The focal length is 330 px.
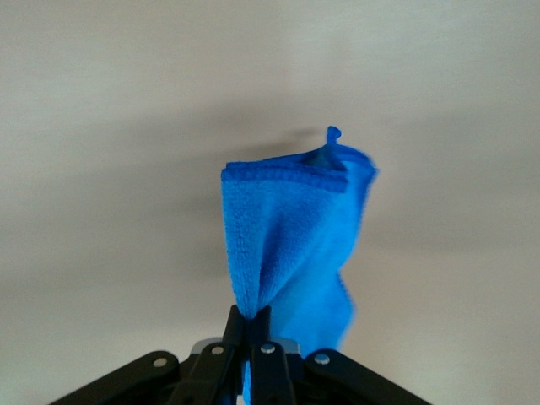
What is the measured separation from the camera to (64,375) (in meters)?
0.509

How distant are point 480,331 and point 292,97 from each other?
36.3 cm

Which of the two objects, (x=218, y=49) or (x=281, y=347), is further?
(x=218, y=49)

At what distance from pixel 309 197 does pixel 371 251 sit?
0.255 m

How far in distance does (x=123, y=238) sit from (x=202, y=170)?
5.64 inches

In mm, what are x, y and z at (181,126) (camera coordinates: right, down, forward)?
(-96, -82, 348)

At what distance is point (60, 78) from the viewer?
0.343 meters

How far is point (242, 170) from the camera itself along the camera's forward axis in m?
0.145

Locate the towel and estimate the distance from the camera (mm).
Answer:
[290, 233], 148 mm

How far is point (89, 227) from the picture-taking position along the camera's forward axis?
0.409 meters

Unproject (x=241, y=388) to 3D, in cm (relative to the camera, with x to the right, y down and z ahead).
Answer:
(-1.2, 7.3, 12.9)

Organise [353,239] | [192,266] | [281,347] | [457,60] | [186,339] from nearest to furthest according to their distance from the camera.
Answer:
[281,347], [353,239], [457,60], [192,266], [186,339]

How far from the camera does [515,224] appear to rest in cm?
34.4

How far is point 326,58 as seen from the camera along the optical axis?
0.306m

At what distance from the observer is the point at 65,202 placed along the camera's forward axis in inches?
15.70

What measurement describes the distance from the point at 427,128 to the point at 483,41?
8.4 cm

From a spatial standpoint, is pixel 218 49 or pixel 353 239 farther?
pixel 218 49

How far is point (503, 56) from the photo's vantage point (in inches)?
11.37
